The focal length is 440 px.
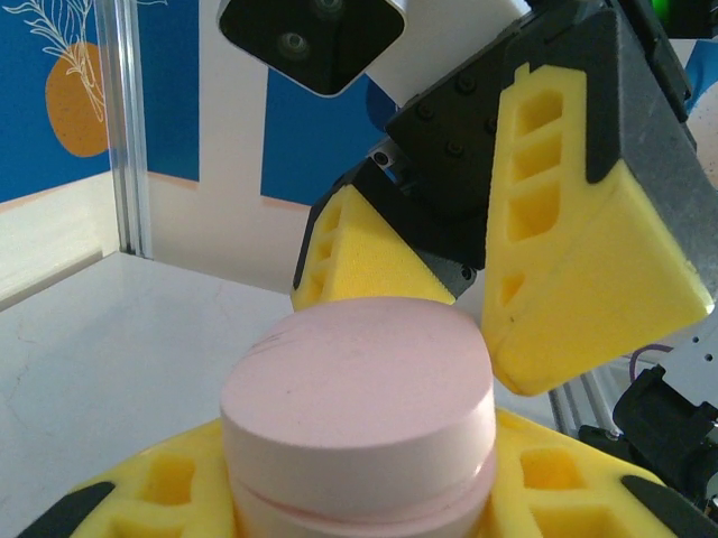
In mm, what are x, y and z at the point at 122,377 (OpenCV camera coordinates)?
(-266, 124, 491)

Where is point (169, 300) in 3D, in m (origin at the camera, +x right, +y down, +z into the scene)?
(-0.276, 0.050, 0.638)

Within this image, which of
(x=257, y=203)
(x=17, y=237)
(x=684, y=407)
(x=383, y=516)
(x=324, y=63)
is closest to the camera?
(x=383, y=516)

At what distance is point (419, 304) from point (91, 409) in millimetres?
473

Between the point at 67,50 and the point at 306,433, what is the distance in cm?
74.4

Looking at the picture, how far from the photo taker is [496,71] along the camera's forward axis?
0.119 meters

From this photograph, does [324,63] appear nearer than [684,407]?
Yes

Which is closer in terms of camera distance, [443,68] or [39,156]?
[443,68]

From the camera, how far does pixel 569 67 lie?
3.38 inches

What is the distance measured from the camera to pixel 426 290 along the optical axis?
5.93 inches

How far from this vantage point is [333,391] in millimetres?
62

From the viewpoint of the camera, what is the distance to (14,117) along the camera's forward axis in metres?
0.545

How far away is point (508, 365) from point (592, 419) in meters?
0.567

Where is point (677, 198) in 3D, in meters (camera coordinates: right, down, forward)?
(0.053, -0.011, 0.074)

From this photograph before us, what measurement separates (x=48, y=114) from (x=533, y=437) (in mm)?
726

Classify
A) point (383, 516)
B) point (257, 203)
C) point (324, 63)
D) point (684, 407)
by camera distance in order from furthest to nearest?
point (257, 203) → point (684, 407) → point (324, 63) → point (383, 516)

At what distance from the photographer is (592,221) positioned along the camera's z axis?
6.6 cm

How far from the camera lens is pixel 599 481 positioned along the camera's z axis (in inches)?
2.40

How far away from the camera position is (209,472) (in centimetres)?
6.5

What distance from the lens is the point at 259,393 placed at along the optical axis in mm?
62

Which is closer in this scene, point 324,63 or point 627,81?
point 627,81

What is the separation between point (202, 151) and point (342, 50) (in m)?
0.662

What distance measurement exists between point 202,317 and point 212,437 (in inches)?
22.61
